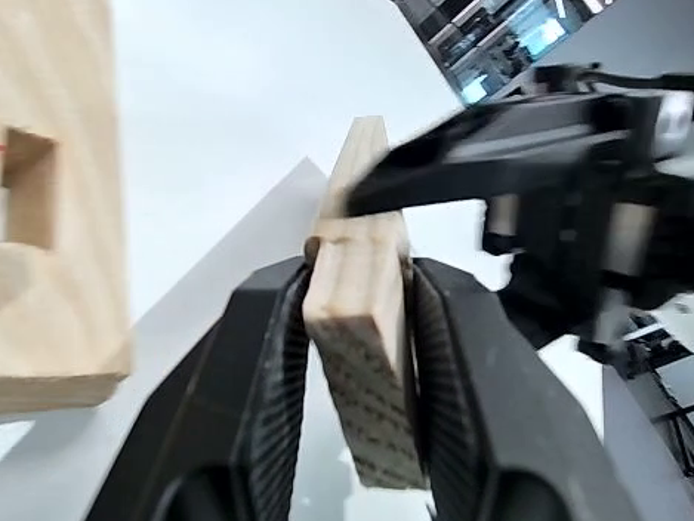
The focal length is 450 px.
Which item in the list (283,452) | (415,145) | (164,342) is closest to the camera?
(283,452)

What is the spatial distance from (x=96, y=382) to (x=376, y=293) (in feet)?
0.258

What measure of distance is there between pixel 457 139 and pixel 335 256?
3.9 centimetres

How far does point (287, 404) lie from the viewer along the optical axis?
0.235ft

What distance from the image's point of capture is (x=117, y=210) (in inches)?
5.48

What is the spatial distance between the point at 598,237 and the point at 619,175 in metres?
0.019

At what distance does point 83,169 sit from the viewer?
13.8cm

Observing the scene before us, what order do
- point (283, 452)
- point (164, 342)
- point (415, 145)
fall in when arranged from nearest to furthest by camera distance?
1. point (283, 452)
2. point (415, 145)
3. point (164, 342)

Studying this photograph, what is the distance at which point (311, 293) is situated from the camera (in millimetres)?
82

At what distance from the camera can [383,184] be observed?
0.320ft

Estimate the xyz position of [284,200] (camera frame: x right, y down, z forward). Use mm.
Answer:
(-34, -33, 248)

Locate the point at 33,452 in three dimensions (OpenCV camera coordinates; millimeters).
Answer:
(-76, 47, 113)

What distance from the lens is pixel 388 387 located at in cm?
7.9

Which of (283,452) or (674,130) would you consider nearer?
(283,452)

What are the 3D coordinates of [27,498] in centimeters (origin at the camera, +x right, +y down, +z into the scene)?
(-7.4, 5.5, 10.8)

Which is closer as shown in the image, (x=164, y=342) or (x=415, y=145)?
(x=415, y=145)

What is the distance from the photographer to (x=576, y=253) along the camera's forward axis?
0.138m

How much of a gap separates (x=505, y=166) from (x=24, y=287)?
0.115 meters

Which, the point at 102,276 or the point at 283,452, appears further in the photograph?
the point at 102,276

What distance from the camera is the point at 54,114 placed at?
140 millimetres

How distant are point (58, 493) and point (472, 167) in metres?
0.125

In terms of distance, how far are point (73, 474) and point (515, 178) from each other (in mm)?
131

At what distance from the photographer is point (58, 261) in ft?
0.386
